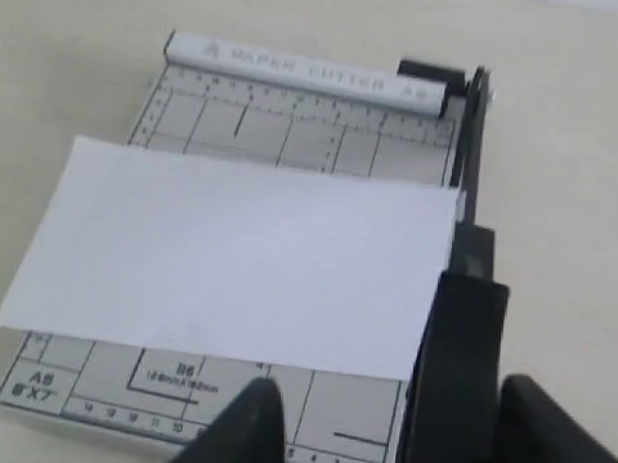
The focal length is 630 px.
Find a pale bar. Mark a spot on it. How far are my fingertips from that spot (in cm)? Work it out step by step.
Where the fingertips would meet: at (387, 419), depth ≈ 12.0 cm
Pale bar: at (303, 71), depth ≈ 38.5 cm
Forward = object depth − fingertip depth = 38.5 − 12.0 = 26.5 cm
Right of the fingertips ≈ -5.2 cm
Down from the fingertips ≈ -14.1 cm
Distance = √(forward² + right² + down²) = √(26.5² + (-5.2)² + (-14.1)²) = 30.5 cm
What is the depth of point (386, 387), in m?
0.296
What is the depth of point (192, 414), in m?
0.285
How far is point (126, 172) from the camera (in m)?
0.351
